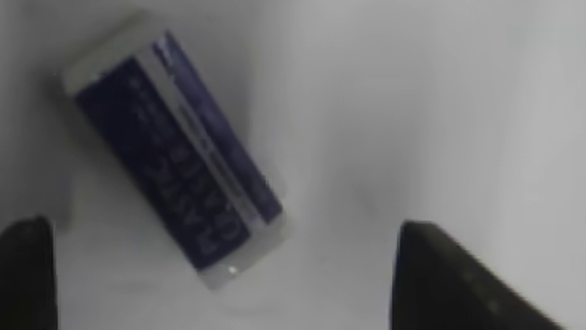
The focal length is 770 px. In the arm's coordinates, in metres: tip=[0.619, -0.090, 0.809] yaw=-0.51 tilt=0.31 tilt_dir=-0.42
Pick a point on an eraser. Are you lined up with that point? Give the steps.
Eraser: pixel (177, 149)
Going straight down, the gripper lands at: (187, 229)
Gap right in the image: about -0.001 m
Gap up in the image: about 0.017 m
Image right, in the arm's axes = (cos(yaw), sin(yaw)) = (cos(-0.51), sin(-0.51)) = (0.873, -0.488)
Image up, in the arm's axes = (-sin(yaw), cos(yaw)) = (0.488, 0.873)
Move = gap right * image right + gap up * image up = -0.001 * (0.873, -0.488) + 0.017 * (0.488, 0.873) = (0.007, 0.015) m
Target = tip + move = (0.619, -0.090) + (0.007, 0.015) = (0.626, -0.075) m
Length of the move = sqrt(0.007^2 + 0.015^2) = 0.017 m
Lined up (within 0.02 m)? 0.017 < 0.02, so yes
